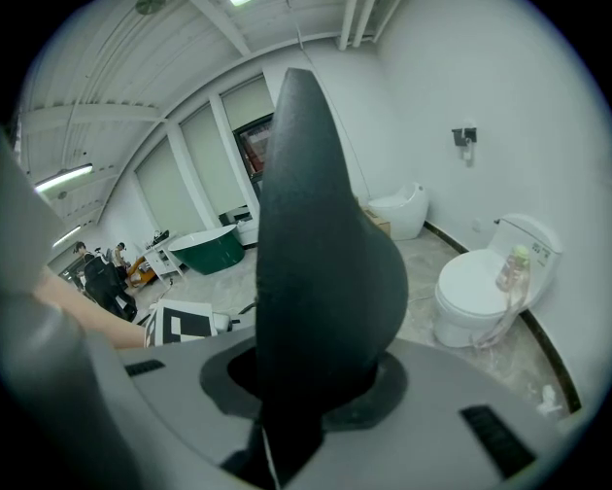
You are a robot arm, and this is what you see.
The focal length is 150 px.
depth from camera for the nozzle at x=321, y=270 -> approximately 6.0 centimetres
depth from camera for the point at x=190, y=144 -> approximately 180.8 centimetres
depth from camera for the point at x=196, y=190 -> approximately 204.8 centimetres
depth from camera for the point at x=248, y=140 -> approximately 188.8 centimetres
